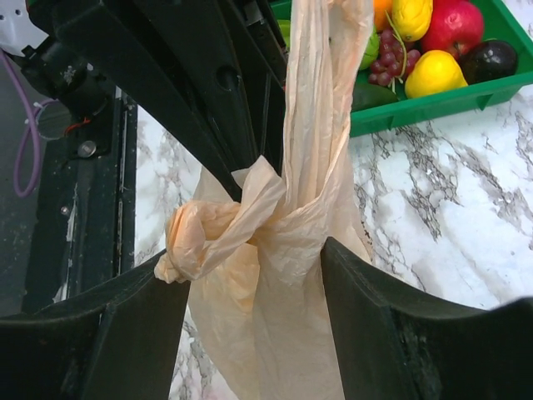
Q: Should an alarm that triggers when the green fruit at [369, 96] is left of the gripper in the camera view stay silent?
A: yes
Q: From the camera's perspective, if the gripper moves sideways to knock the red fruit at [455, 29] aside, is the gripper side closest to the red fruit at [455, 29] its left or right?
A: right
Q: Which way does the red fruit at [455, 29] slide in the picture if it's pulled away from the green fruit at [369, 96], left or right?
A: right
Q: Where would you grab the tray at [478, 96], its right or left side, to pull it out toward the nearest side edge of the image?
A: right
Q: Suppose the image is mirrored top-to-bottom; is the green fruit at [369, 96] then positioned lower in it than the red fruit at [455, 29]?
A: no
